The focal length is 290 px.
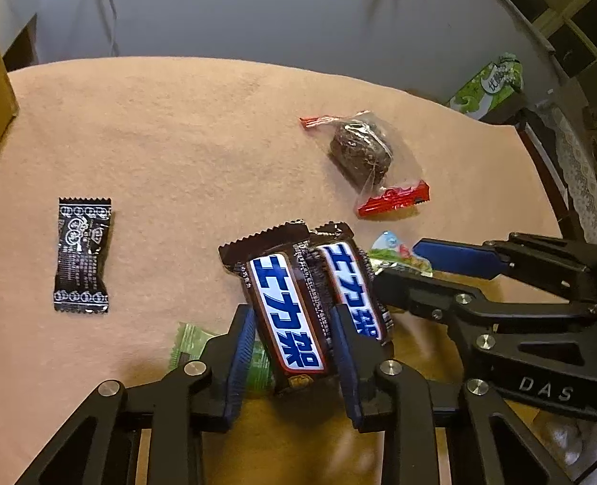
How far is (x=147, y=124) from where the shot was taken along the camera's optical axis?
138 mm

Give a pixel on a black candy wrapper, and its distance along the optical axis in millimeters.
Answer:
[82, 255], 100 millimeters

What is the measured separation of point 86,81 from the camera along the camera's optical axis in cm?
12.9

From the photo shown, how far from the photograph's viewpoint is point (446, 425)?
2.54 inches

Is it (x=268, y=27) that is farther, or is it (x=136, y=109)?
(x=268, y=27)

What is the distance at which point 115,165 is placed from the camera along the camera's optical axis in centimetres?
12.5

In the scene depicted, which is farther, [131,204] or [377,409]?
[131,204]

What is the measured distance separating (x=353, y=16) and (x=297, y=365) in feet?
2.180

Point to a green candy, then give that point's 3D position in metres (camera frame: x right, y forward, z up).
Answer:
(191, 343), at (-0.046, 0.115, -0.044)

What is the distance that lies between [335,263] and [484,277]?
0.291 feet

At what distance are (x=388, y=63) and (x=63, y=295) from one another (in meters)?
0.799

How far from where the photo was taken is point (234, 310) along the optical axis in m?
0.129

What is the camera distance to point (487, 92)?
632 mm

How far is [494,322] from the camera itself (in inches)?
3.36

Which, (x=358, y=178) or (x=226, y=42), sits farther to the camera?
(x=226, y=42)

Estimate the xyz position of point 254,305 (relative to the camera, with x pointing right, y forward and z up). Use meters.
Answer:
(-0.019, 0.123, -0.027)

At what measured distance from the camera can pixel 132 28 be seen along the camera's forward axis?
1.299 feet

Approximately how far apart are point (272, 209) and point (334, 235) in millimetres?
35

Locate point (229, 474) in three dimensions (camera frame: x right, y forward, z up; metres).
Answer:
(-0.031, 0.100, -0.106)
